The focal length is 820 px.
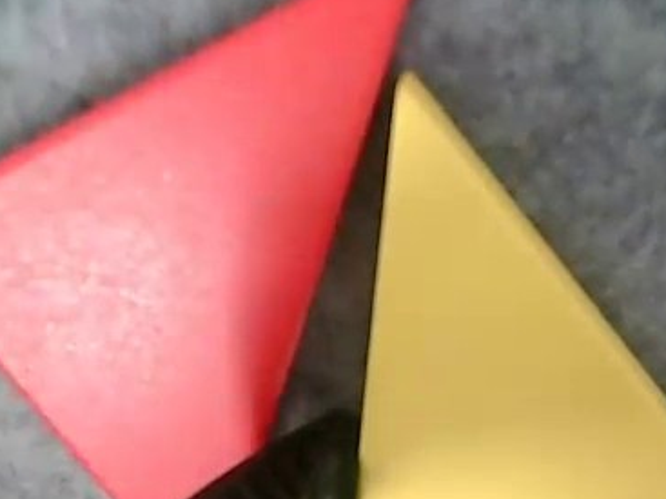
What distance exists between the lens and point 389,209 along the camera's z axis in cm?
9.6

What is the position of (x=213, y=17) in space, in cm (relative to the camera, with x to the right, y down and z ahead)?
(-1.3, -2.5, 9.4)

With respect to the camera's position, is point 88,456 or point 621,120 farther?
point 88,456

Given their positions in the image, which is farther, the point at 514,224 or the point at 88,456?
the point at 88,456

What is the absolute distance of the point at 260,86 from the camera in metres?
0.091

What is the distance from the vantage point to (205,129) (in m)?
0.094

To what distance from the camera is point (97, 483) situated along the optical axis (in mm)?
125

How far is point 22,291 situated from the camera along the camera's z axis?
0.105m

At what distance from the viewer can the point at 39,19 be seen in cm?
9.6

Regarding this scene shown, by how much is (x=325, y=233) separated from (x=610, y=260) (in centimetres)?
3.5

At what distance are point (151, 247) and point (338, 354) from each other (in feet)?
0.092

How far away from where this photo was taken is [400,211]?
0.312ft

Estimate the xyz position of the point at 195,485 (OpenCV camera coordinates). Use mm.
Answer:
(-19, 33, 114)

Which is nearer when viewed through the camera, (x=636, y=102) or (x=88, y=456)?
(x=636, y=102)

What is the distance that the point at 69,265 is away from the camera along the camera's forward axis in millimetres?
103

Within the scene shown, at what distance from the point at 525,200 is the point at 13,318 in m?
0.065

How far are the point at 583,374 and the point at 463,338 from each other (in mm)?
16
